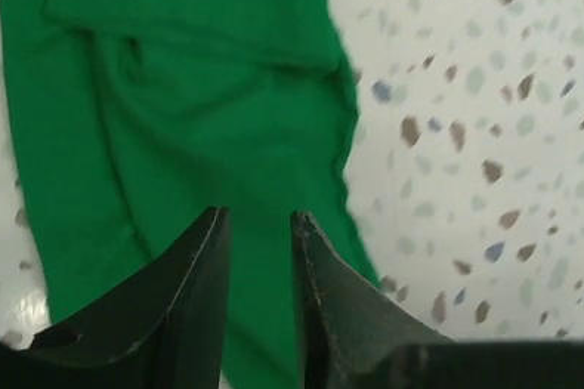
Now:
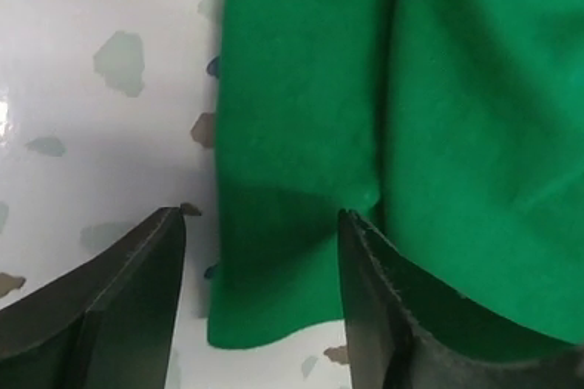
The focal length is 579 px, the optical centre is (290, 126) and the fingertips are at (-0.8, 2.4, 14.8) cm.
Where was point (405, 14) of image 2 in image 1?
[110, 128]
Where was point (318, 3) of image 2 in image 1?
[63, 135]
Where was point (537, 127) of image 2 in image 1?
[197, 166]
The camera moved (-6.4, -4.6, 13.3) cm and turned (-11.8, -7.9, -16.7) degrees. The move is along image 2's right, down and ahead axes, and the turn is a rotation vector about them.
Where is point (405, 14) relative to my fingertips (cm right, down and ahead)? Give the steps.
Match in image 1: (110, 128)
Lens distortion: small
Without the rotation = (110, 128) rotated by (11.8, 7.9, 16.7) degrees = (214, -30)
Disparity in x = 214 − 405 = -191 px
Pixels from centre = 214 − 290 = -76 px
Depth = (focal length × move right − pixels from centre × move ahead) ÷ disparity = (579 × (-6.4) − (-76) × 13.3) ÷ (-191) = (-3705.6 − (-1010.8)) ÷ (-191) = -2694.8 ÷ (-191) = 14.1 cm
Right of the camera = (x − centre x) × depth ÷ focal length = (405 − 290) × 14.1 ÷ 579 = 2.8 cm
Down from the camera = (y − centre y) × depth ÷ focal length = (14 − 126) × 14.1 ÷ 579 = -2.7 cm
Offset = (right, down, depth) − fingertips = (2.8, -2.7, 14.1) − (-0.8, 2.4, 14.8) = (3.6, -5.1, -0.7) cm
Would closing now pinch that exact spot? no
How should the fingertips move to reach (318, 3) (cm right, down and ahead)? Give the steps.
Match in image 1: (63, 135)
Lens distortion: small
Without the rotation = (63, 135) rotated by (11.8, 7.9, 16.7) degrees = (169, -36)
Disparity in x = 169 − 318 = -149 px
Pixels from centre = 169 − 290 = -121 px
Depth = (focal length × move right − pixels from centre × move ahead) ÷ disparity = (579 × (-6.4) − (-121) × 13.3) ÷ (-149) = (-3705.6 − (-1609.3)) ÷ (-149) = -2096.3 ÷ (-149) = 14.1 cm
Right of the camera = (x − centre x) × depth ÷ focal length = (318 − 290) × 14.1 ÷ 579 = 0.7 cm
Down from the camera = (y − centre y) × depth ÷ focal length = (3 − 126) × 14.1 ÷ 579 = -3.0 cm
Offset = (right, down, depth) − fingertips = (0.7, -3.0, 14.1) − (-0.8, 2.4, 14.8) = (1.5, -5.4, -0.7) cm
Would closing now pinch that exact spot? no
